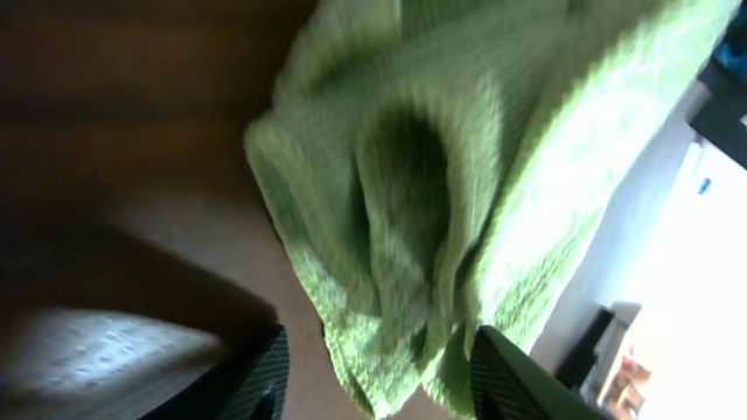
[request] From where the fingers are now, what move reaches the cloth at pixel column 447, row 140? Give all three directions. (Unit: metres)
[reply] right by 0.01, then up by 0.05, then back by 0.00
